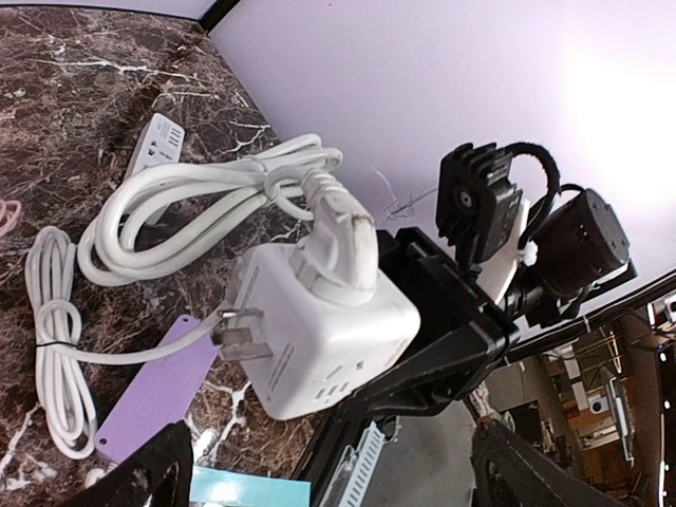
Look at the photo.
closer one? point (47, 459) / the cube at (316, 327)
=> cube at (316, 327)
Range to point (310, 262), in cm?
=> 12.7
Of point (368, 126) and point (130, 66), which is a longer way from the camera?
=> point (368, 126)
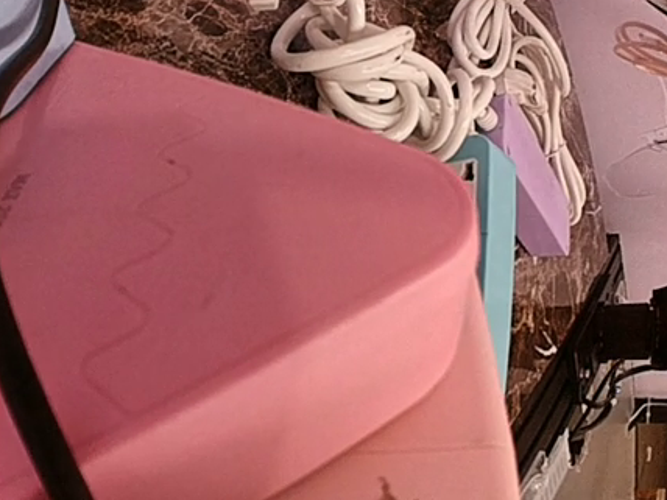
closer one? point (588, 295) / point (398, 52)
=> point (398, 52)
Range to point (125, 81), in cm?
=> 8.4
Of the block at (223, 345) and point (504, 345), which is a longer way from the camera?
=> point (504, 345)
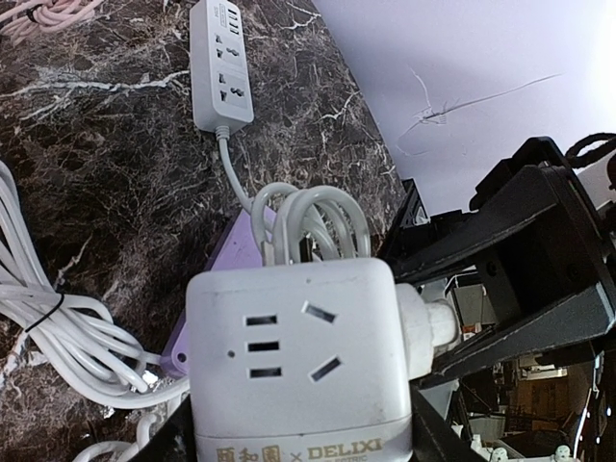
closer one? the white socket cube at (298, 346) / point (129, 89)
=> white socket cube at (298, 346)
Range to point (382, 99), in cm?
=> 65.5
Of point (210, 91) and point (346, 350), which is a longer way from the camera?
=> point (210, 91)
